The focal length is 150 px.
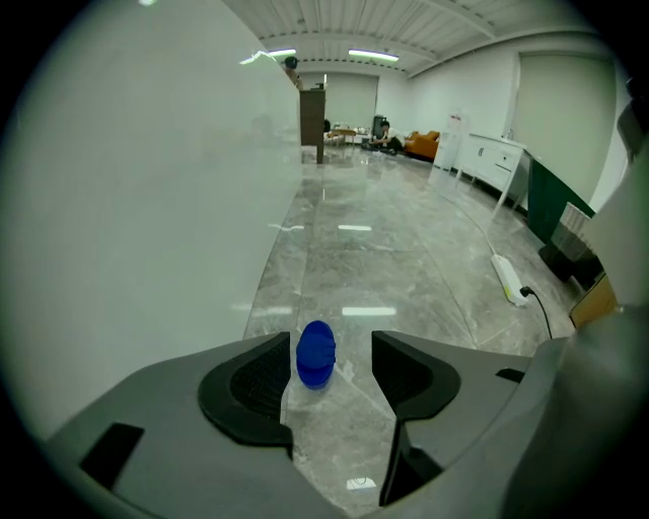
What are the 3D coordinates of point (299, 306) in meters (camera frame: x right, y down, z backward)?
(-0.065, 0.105, -0.329)

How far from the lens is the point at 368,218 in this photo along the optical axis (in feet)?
2.053

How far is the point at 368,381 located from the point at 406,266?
324mm

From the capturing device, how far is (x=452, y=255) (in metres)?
0.468

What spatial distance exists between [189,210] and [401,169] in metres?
2.038

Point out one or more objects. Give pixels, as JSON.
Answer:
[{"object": "bottle", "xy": [316, 353]}]

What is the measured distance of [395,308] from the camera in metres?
0.328

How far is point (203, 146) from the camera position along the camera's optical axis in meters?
0.139

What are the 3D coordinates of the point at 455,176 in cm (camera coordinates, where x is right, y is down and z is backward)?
(212.0, -138.3, -195.7)

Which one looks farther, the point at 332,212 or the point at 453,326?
the point at 332,212

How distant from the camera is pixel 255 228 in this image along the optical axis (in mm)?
337

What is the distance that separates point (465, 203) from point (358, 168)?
102.0 centimetres

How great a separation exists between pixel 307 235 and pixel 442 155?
3580 millimetres

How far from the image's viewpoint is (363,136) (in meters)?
4.381

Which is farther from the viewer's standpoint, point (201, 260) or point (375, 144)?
point (375, 144)

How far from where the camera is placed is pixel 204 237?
0.563 ft

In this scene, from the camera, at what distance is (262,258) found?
383mm

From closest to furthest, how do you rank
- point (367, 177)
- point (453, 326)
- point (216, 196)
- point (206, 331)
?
point (206, 331), point (216, 196), point (453, 326), point (367, 177)
